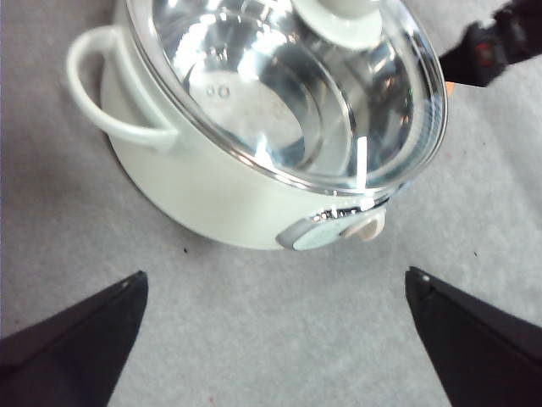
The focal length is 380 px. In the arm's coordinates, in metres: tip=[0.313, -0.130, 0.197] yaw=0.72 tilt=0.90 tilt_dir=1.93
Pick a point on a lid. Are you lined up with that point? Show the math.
Lid: at (280, 94)
Going straight down, the gripper lands at: (175, 345)
Offset right in the picture ~ 0.075 m
Offset up in the picture ~ 0.247 m
Picture right, in the arm's axes = (cos(yaw), sin(yaw)) = (cos(0.72), sin(0.72)) = (0.752, 0.659)
Picture up, in the arm's axes = (-sin(yaw), cos(yaw)) = (-0.659, 0.752)
Move = offset right * picture right + offset up * picture up = 0.075 * (0.752, 0.659) + 0.247 * (-0.659, 0.752) = (-0.106, 0.235) m
Goal = tip + move = (0.313, -0.130) + (-0.106, 0.235) = (0.207, 0.105) m
Length of the move = sqrt((-0.106)**2 + 0.235**2) = 0.258 m
Lined up (within 0.02 m)? 0.258 >= 0.02, so no
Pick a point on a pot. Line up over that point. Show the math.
Pot: at (212, 194)
Going straight down, the gripper lands at: (175, 345)
Offset right in the picture ~ -0.004 m
Offset up in the picture ~ 0.081 m
Picture right, in the arm's axes = (cos(yaw), sin(yaw)) = (cos(0.72), sin(0.72)) = (0.752, 0.659)
Picture up, in the arm's axes = (-sin(yaw), cos(yaw)) = (-0.659, 0.752)
Move = offset right * picture right + offset up * picture up = -0.004 * (0.752, 0.659) + 0.081 * (-0.659, 0.752) = (-0.056, 0.058) m
Goal = tip + move = (0.313, -0.130) + (-0.056, 0.058) = (0.257, -0.072) m
Length of the move = sqrt((-0.056)**2 + 0.058**2) = 0.081 m
Already lined up (within 0.02 m)? 0.081 >= 0.02, so no
